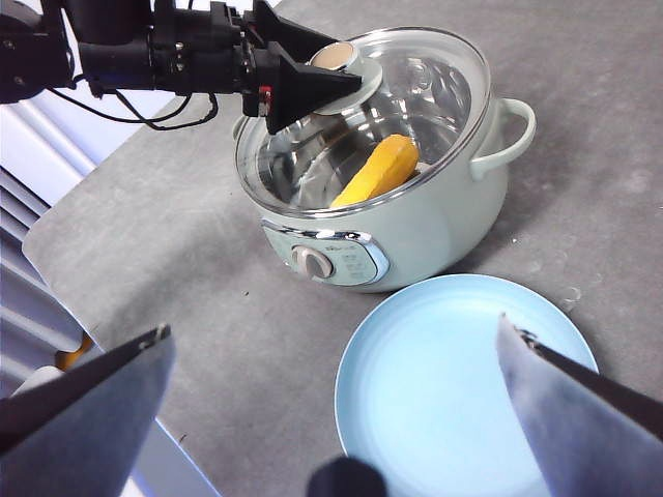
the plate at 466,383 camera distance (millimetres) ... 374
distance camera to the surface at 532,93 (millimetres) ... 547
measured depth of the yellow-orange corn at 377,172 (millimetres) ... 441
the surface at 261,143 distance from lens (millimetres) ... 469
